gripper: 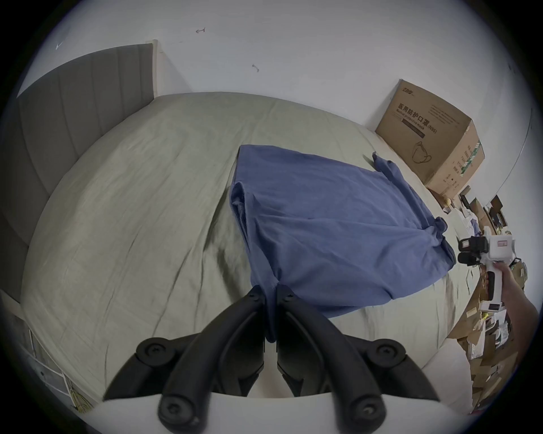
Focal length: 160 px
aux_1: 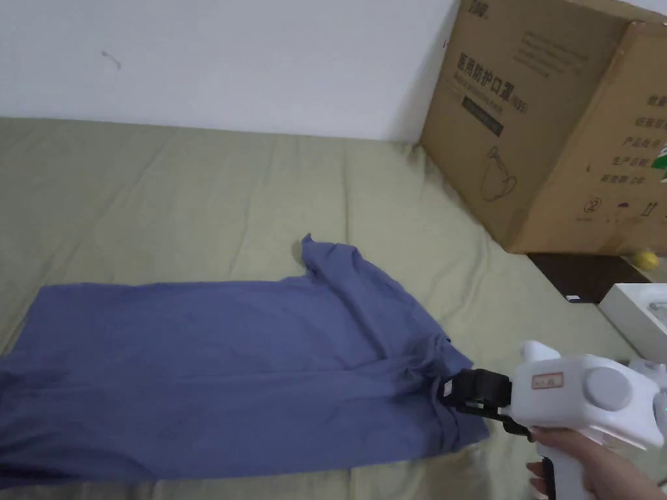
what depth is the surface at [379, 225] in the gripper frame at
That's 26.8 cm.
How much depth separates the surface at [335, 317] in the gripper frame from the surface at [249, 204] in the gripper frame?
The surface at [249, 204] in the gripper frame is farther by 5.8 cm.
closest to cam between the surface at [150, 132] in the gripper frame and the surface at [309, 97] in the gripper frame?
The surface at [150, 132] in the gripper frame, by the look of it.
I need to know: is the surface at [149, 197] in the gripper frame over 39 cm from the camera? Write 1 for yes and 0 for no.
0
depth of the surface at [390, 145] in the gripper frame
It's about 81.6 cm away.
